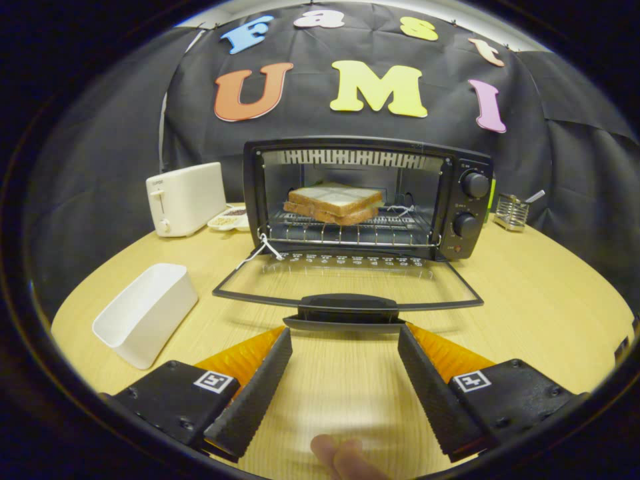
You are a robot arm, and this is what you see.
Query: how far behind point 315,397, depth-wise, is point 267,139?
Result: 0.118 metres farther.
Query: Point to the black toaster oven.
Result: 471,201
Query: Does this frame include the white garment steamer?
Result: No.
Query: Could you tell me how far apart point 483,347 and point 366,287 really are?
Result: Around 0.159 metres, point to point.
